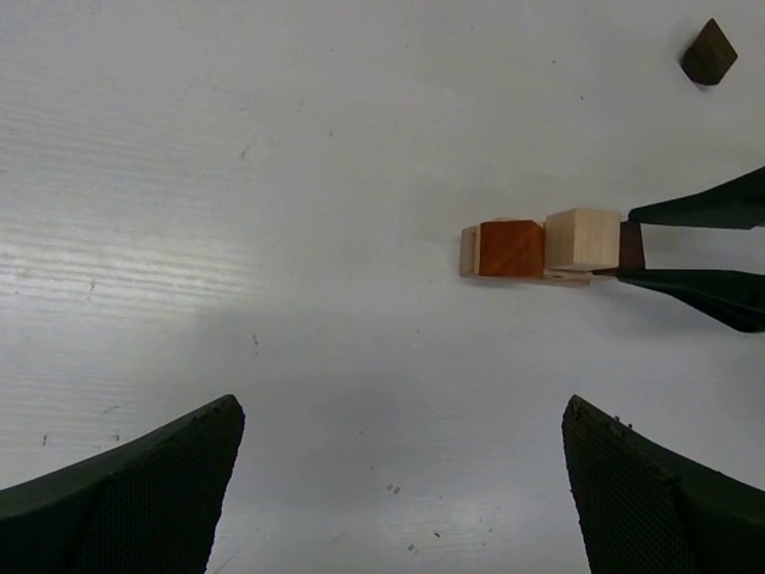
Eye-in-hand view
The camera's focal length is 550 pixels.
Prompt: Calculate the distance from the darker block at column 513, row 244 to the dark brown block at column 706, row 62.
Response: 236 millimetres

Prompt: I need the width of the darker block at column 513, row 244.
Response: 35 millimetres

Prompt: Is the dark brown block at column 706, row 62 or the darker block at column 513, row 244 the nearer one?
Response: the darker block

